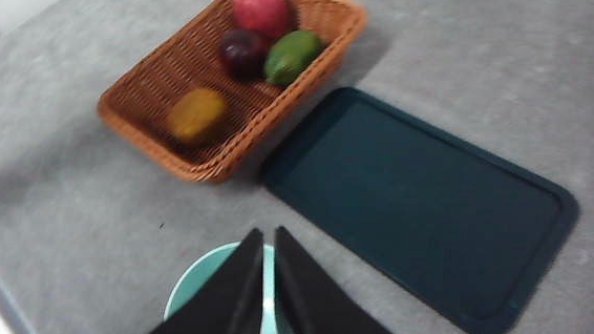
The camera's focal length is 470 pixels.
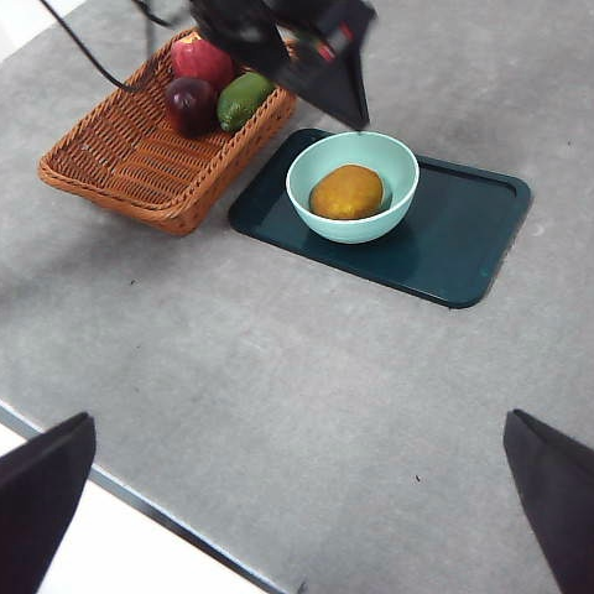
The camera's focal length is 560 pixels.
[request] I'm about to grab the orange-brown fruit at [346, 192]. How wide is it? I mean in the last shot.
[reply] I'd put it at 2.7 in.
